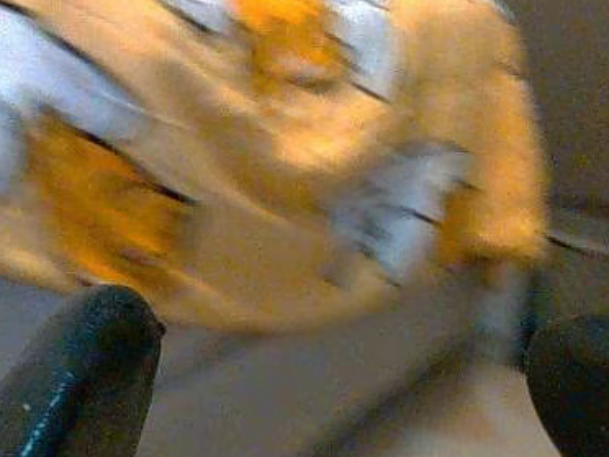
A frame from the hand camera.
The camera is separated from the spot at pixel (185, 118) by 0.494m.
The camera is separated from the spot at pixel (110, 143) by 0.468m.
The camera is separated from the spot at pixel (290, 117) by 0.597m.
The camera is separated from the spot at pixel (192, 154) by 0.502m.
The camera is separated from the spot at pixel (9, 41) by 0.437m.
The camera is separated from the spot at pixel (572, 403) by 0.089m.
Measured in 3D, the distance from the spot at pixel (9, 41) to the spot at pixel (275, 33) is 0.234m.
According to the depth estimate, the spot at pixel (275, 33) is 0.595m from the camera.
